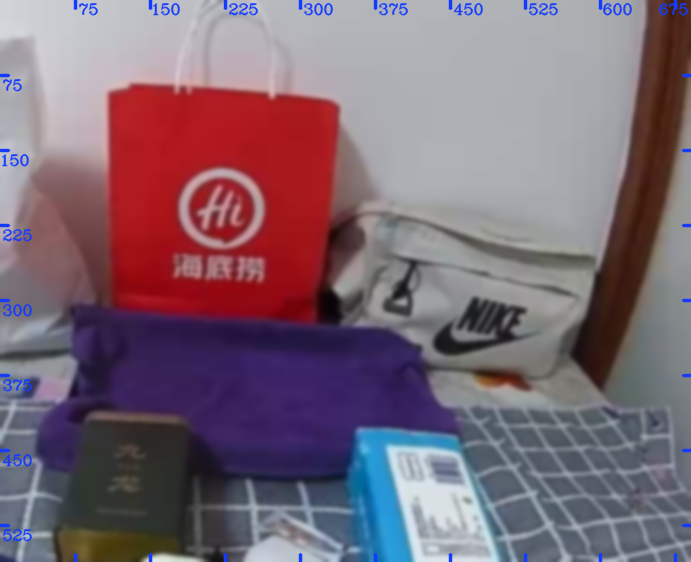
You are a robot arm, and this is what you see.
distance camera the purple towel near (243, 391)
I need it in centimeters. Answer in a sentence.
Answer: That's 54.7 cm.
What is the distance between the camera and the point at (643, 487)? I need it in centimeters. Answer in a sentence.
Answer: I'd say 55.4 cm.
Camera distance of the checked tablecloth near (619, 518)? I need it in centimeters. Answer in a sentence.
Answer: Its depth is about 48.1 cm.
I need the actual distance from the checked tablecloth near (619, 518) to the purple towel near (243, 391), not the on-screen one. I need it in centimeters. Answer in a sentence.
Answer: They're about 39.4 cm apart.
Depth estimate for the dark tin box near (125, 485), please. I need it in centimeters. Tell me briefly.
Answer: Maybe 32.2 cm.
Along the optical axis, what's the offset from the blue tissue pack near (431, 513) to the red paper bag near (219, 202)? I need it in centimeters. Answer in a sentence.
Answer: Depth difference is 20.7 cm.
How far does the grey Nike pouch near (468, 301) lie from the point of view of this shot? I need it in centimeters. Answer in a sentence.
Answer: The camera is 66.0 cm from the grey Nike pouch near (468, 301).
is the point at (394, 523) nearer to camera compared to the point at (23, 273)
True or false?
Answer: True
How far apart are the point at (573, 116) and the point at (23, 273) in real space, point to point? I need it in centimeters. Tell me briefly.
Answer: Close to 73.7 cm.
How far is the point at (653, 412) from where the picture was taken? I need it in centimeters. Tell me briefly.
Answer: Estimated at 68.9 cm.
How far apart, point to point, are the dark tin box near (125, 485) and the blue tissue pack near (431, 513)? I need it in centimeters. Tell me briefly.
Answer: approx 20.5 cm
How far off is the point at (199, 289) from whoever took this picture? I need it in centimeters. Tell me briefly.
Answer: Approximately 60.5 cm.
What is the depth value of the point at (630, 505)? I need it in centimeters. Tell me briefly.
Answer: Estimated at 51.4 cm.
